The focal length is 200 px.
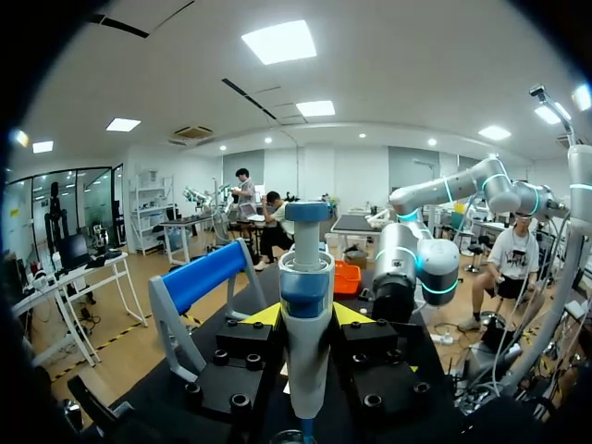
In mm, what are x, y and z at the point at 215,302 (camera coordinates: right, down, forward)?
(-1018, 790, 1940)

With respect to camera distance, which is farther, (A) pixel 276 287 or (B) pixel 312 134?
(B) pixel 312 134

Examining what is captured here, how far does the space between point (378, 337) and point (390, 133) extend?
4774mm

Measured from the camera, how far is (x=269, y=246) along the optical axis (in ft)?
9.16

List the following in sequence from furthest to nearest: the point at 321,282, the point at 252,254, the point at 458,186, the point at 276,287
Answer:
1. the point at 252,254
2. the point at 276,287
3. the point at 458,186
4. the point at 321,282

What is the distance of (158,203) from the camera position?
12.400ft

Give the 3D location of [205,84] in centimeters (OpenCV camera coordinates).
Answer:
(-125.6, -185.1, 170.5)

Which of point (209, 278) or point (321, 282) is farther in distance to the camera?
point (209, 278)

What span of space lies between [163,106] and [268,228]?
2.58 m

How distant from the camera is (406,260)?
0.36 m

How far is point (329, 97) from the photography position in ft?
8.16

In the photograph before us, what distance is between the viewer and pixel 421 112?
2.51m

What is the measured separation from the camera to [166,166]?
12.911ft

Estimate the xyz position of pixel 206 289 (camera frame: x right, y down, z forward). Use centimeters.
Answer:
(-19.6, 11.6, 34.3)

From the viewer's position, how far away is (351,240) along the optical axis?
3471 mm

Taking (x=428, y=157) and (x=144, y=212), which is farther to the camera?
(x=428, y=157)

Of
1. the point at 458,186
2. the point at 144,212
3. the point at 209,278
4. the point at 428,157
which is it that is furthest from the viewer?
the point at 428,157

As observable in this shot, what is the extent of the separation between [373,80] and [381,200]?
3.76m

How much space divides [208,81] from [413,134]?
4130 millimetres

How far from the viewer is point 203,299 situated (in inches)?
77.40

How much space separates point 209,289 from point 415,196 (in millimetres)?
713

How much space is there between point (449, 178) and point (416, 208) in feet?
0.58

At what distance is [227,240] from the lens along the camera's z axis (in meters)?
3.02
